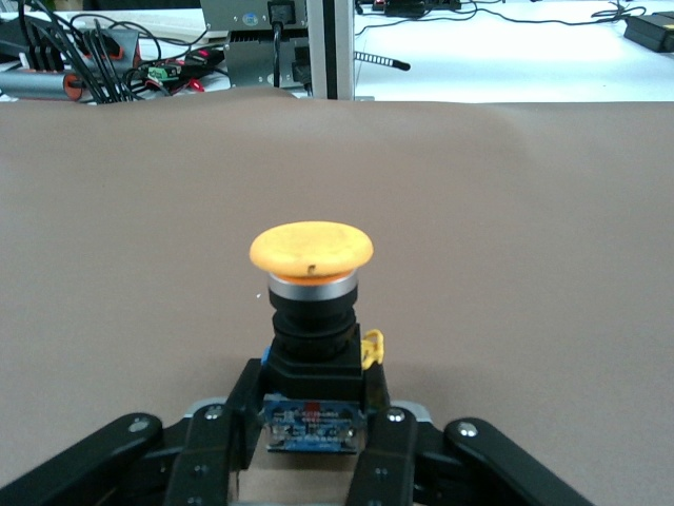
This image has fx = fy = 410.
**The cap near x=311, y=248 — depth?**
12.2 centimetres.

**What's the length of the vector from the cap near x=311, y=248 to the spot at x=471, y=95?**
40.6 centimetres.

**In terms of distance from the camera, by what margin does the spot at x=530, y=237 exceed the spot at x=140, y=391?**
7.3 centimetres.

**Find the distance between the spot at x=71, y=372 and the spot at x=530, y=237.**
25.4 centimetres.

